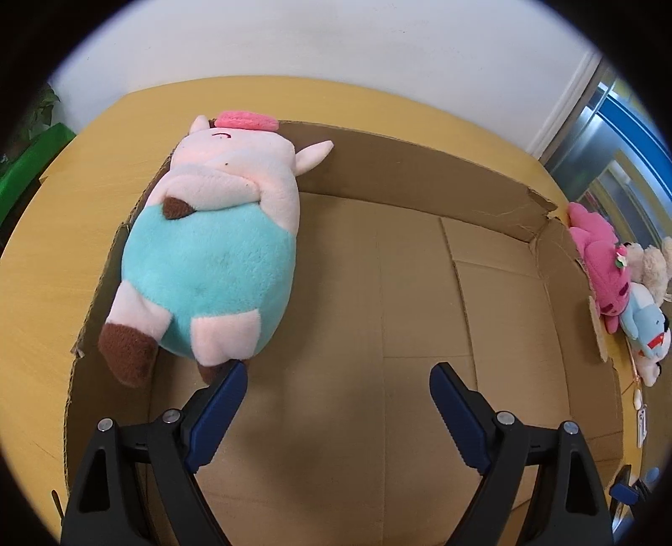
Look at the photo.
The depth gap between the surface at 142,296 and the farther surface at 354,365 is 0.09 m.
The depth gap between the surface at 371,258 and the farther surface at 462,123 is 0.30 m.
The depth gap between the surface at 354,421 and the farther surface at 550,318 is 0.09 m.
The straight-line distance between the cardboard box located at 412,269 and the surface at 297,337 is 0.12 m.
